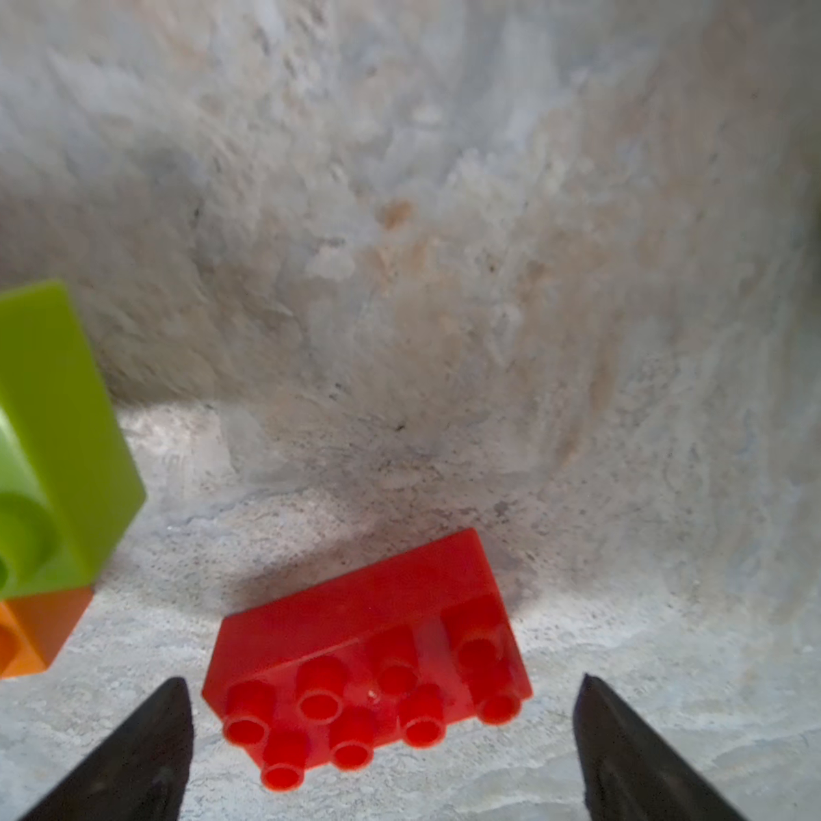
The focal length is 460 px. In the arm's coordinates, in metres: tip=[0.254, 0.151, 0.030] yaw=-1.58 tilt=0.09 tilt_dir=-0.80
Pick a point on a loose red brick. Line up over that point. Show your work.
Loose red brick: at (364, 661)
Going straight down, the gripper lands at: (379, 697)
Error right in the picture ≈ -0.003 m
Error up in the picture ≈ 0.009 m
Picture right, in the arm's axes = (cos(yaw), sin(yaw)) = (cos(-1.58), sin(-1.58)) = (-0.009, -1.000)
Picture up, in the arm's axes = (-sin(yaw), cos(yaw)) = (1.000, -0.009)
Move = error right * picture right + error up * picture up = -0.003 * (-0.009, -1.000) + 0.009 * (1.000, -0.009) = (0.009, 0.003) m
Target = tip + move = (0.254, 0.151) + (0.009, 0.003) = (0.263, 0.154) m
Length of the move = sqrt(0.009^2 + 0.003^2) = 0.009 m
Lined up before the move (within 0.02 m)? 0.009 < 0.02, so yes
